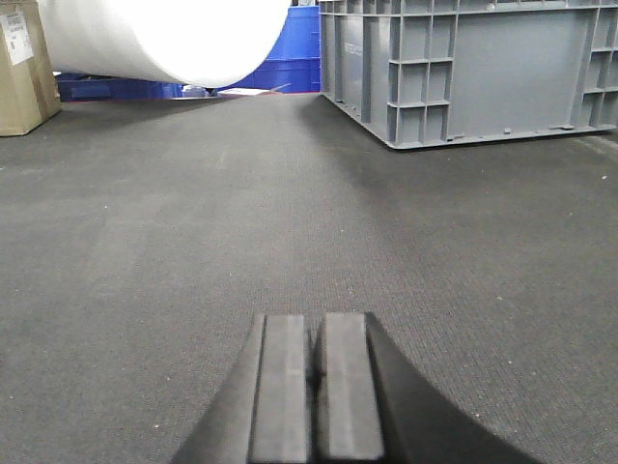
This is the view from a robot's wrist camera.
camera-to-spot at (448, 277) distance	43 cm
camera-to-spot at (525, 437) distance	27 cm
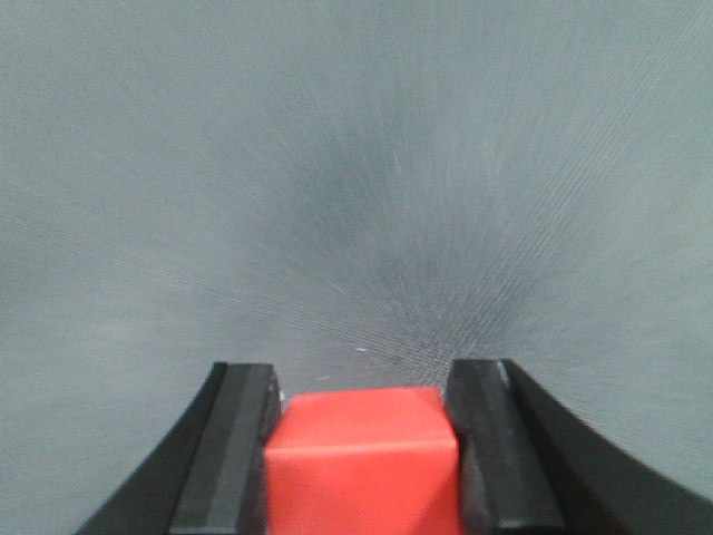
camera-to-spot at (500, 145) distance	26 cm
camera-to-spot at (647, 342) distance	24 cm
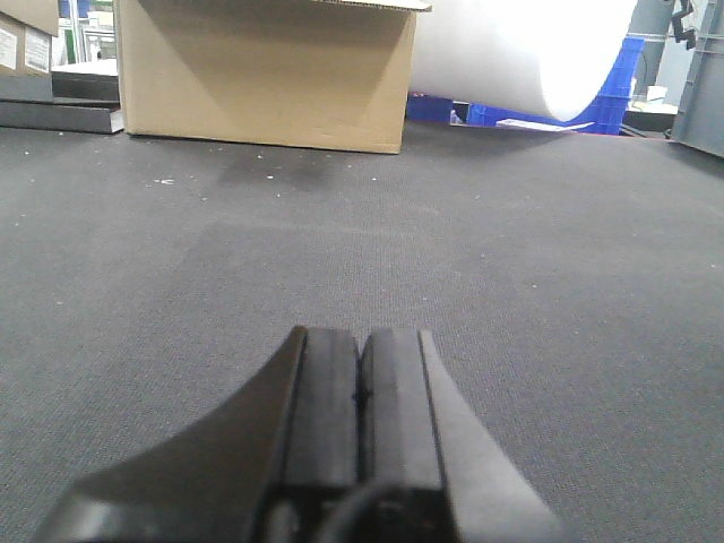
camera-to-spot at (158, 358) distance	35 cm
camera-to-spot at (539, 428) distance	32 cm
